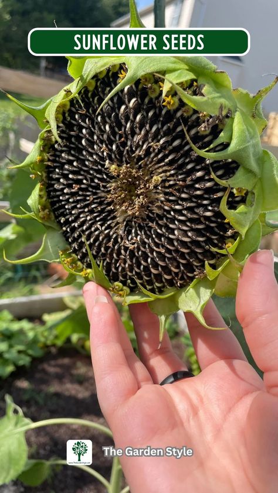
Please tell me how long the black ring seen at (176, 376) is. (in centimeters) A rough figure will do. Digits only. Answer: 2
